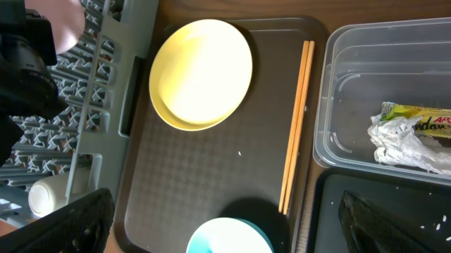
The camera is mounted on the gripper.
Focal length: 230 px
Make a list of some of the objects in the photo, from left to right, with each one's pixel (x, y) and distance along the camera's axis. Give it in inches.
- white cup: [47, 195]; 13.2 in
- gray dish rack: [96, 77]; 14.0 in
- brown tray: [175, 181]; 14.7 in
- yellow bowl: [201, 74]; 15.1 in
- light blue cup: [218, 235]; 12.0 in
- wooden chopsticks: [295, 133]; 12.2 in
- clear plastic container: [366, 66]; 11.4 in
- crumpled white plastic wrapper: [395, 140]; 9.4 in
- black tray: [423, 207]; 9.8 in
- yellow snack wrapper: [436, 122]; 9.4 in

